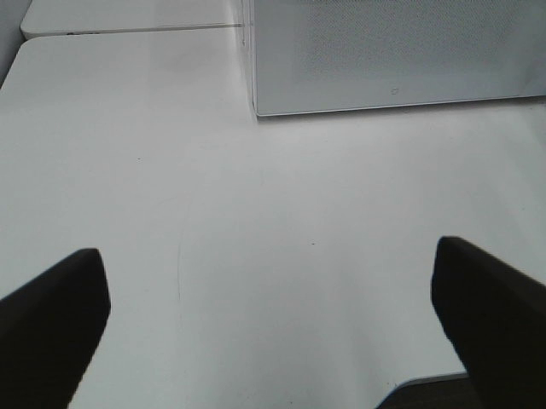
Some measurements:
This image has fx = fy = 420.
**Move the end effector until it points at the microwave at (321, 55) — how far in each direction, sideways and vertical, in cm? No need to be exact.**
Right by 6cm; up by 4cm

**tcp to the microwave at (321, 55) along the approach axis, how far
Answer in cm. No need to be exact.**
41cm

